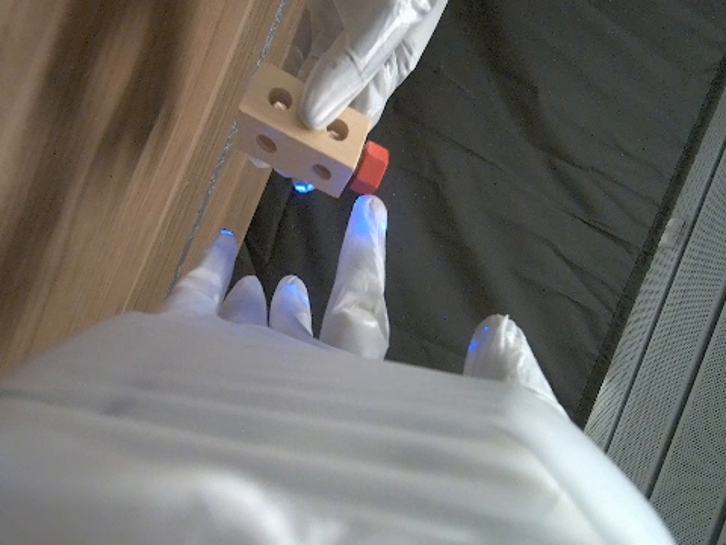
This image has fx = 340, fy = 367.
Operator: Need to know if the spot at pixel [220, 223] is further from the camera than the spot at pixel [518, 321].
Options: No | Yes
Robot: No
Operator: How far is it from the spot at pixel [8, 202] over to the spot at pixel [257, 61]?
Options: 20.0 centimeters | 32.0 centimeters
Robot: 32.0 centimeters
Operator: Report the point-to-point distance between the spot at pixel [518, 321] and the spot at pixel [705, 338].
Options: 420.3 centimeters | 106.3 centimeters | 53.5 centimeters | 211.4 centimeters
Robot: 106.3 centimeters
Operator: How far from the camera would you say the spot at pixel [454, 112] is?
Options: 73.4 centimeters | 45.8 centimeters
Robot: 73.4 centimeters
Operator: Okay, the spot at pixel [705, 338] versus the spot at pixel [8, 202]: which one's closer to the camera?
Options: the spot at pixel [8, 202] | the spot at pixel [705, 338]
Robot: the spot at pixel [8, 202]
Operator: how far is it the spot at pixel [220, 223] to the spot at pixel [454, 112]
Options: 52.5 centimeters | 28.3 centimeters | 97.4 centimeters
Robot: 52.5 centimeters
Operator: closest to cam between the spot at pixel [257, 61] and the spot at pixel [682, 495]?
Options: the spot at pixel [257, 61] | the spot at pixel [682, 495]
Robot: the spot at pixel [257, 61]
